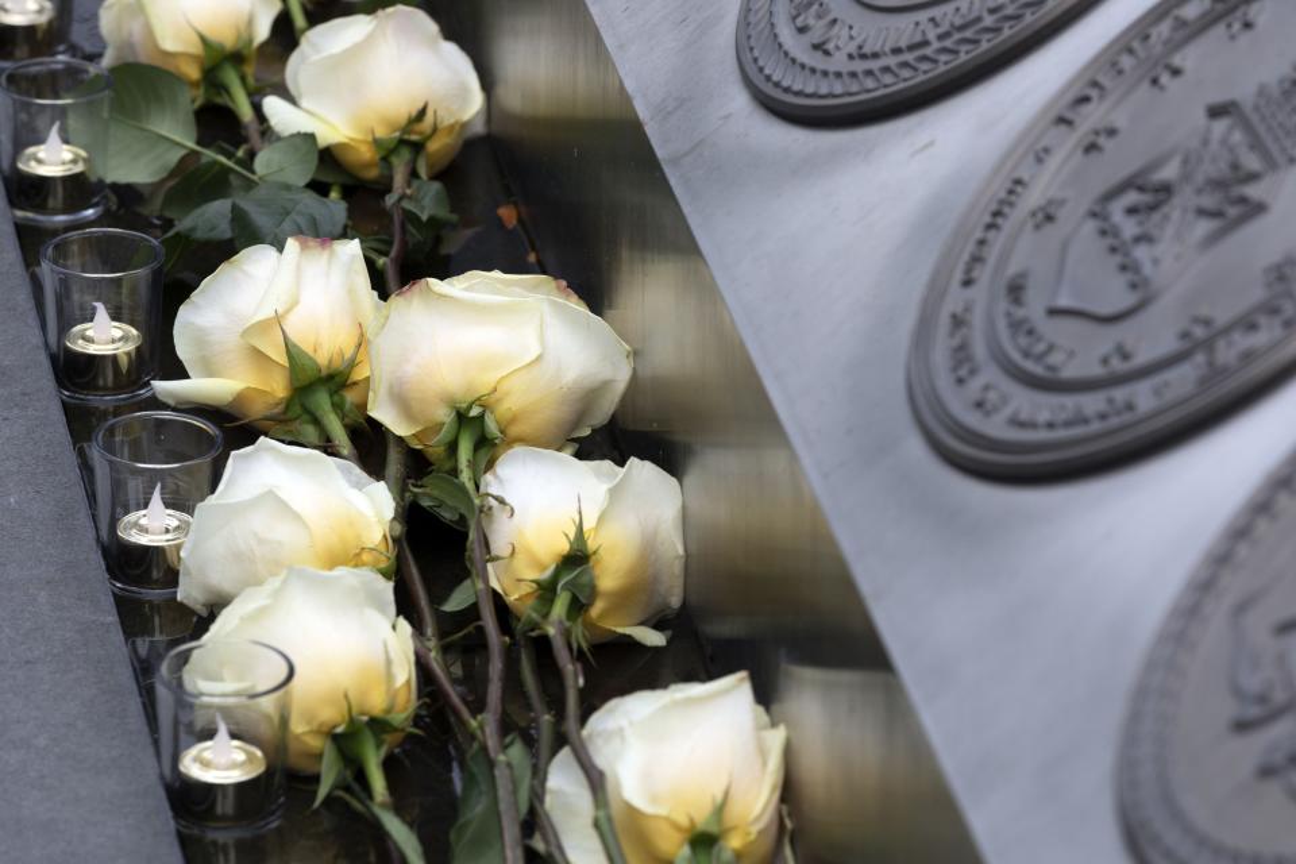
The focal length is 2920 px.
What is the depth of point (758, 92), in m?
1.096
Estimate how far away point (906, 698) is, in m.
0.887
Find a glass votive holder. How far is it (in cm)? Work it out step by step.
Position in the image: (224, 733)
Edge pixels: (223, 640), (224, 828)
Apparent size = sqrt((224 - 223)^2 + (828 - 640)^2) = 188 px
Real size ≈ 6.2 cm
Depth = focal length * real size / apparent size = 2920 * 6.2 / 188 = 96.3 cm
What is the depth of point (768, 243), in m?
1.045
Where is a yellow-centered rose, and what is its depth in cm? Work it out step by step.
Position in the image: (496, 361)
Edge pixels: (371, 353), (631, 366)
Apparent size = sqrt((631 - 371)^2 + (366 - 353)^2) = 260 px
Real size ≈ 9.4 cm
Depth = focal length * real size / apparent size = 2920 * 9.4 / 260 = 105.6 cm
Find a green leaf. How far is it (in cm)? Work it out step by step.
Position in the image: (146, 124)
Edge pixels: (134, 182), (157, 68)
Apparent size = sqrt((157 - 134)^2 + (182 - 68)^2) = 116 px
Real size ≈ 5.2 cm
Depth = focal length * real size / apparent size = 2920 * 5.2 / 116 = 130.9 cm
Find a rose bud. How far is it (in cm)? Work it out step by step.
Position in the image: (280, 338)
Edge pixels: (169, 402), (369, 281)
Apparent size = sqrt((369 - 169)^2 + (402 - 281)^2) = 234 px
Real size ≈ 8.8 cm
Depth = focal length * real size / apparent size = 2920 * 8.8 / 234 = 109.8 cm
